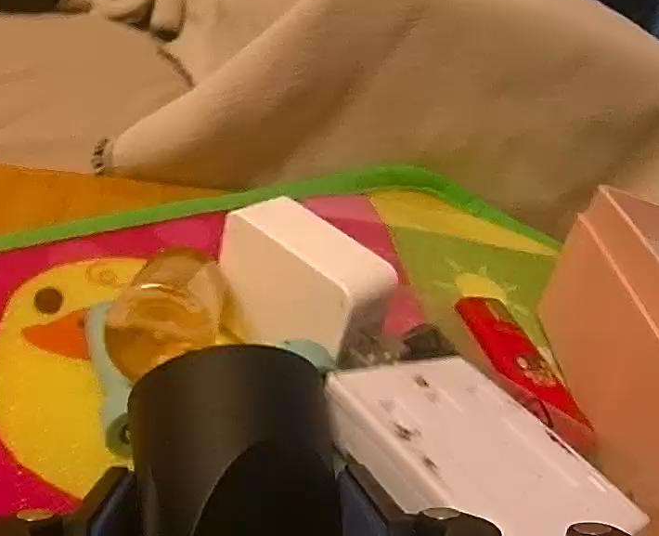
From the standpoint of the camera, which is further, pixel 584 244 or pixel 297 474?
pixel 584 244

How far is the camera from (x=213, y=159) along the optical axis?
0.32 m

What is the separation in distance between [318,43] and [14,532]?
266mm

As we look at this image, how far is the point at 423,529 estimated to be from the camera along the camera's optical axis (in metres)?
0.10

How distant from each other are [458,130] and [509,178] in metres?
0.04

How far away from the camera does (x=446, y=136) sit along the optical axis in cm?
35.1

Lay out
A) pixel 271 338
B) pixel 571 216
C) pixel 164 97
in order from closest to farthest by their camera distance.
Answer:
pixel 271 338
pixel 571 216
pixel 164 97

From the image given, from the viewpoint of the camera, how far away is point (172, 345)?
6.64 inches

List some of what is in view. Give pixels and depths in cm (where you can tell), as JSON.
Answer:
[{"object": "red packet", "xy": [520, 355], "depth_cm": 25.4}, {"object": "amber glass bottle", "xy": [167, 308]}, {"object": "white power strip", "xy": [483, 457], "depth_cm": 15.2}, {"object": "white adapter block", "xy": [306, 271], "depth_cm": 20.0}]

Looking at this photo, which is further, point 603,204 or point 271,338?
point 603,204

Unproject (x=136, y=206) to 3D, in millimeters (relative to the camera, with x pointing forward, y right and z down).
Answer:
(294, -83, -27)

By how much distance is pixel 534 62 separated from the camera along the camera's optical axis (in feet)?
1.10

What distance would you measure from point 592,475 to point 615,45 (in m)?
0.27

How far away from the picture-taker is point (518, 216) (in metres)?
0.38

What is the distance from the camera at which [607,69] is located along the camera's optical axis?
0.35m

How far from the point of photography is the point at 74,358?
199mm

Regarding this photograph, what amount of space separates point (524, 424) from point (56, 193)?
0.22 meters

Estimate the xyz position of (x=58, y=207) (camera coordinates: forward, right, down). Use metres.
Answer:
(0.280, -0.115, -0.027)
